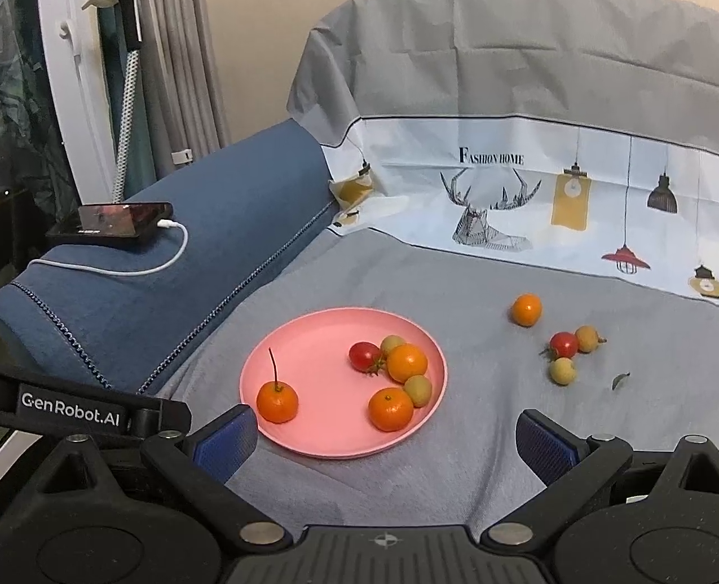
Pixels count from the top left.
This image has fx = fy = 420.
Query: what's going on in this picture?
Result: a black gripper is reaching over a gray-covered sofa where small fruits and tomatoes sit, some on a pink plate and some loose on the fabric.
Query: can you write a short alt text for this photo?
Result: gripper's view of small orange, red and tan fruits on and beside a round plate on a sofa.
Query: Is the camera closer to the red tomato at <365, 355> than to pixel <691, 111>? Reply YES or NO.
Result: YES
Query: Is distance camera to the pink plate at <313, 351> smaller than 40 inches? Reply YES or NO.
Result: YES
Query: Tell me if pixel <634, 57> is nearer to the camera than 9.4 inches. Reply YES or NO.
Result: NO
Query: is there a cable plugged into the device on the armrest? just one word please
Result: yes
